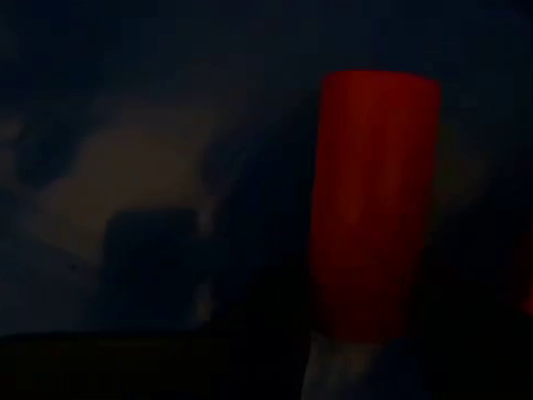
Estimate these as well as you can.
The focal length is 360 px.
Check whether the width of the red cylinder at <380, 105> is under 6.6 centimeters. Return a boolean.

True

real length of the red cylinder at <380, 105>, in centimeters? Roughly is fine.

7

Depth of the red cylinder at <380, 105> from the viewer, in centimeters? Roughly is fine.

8

